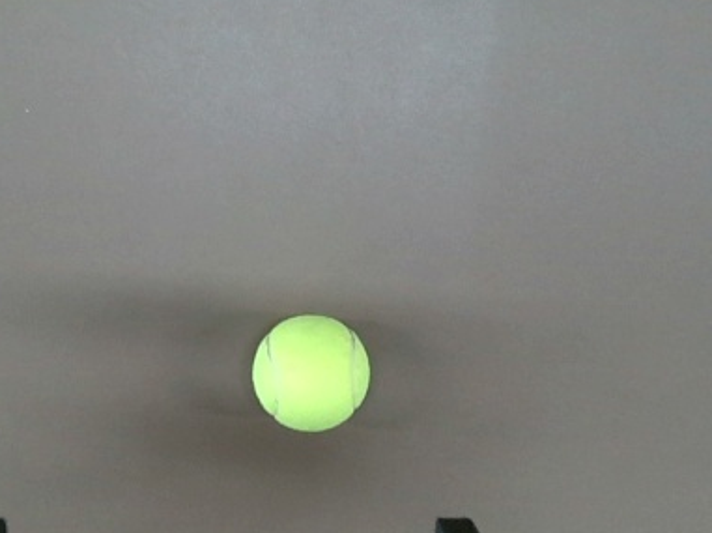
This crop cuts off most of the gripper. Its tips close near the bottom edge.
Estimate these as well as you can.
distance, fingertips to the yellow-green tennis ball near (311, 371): 0.228 meters.
